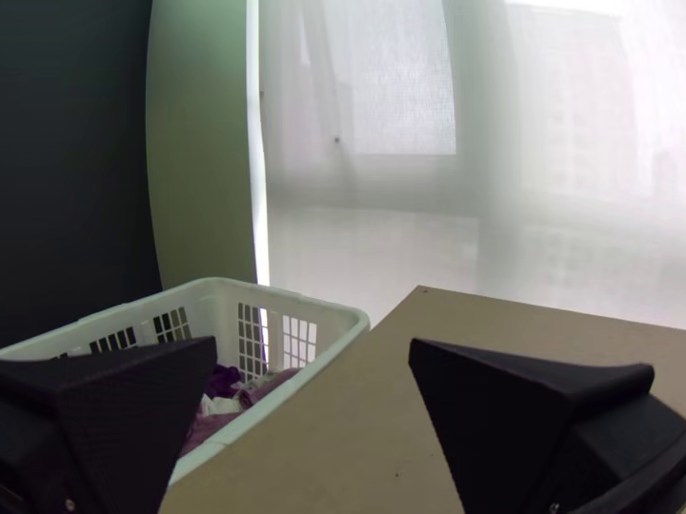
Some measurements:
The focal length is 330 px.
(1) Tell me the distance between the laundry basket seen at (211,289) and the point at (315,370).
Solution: 16.3 inches
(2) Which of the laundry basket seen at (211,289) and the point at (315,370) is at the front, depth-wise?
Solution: The point at (315,370)
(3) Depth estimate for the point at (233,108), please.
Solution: 29.7 inches
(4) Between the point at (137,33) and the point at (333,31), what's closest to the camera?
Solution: The point at (333,31)
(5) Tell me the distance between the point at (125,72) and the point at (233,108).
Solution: 21.9 inches
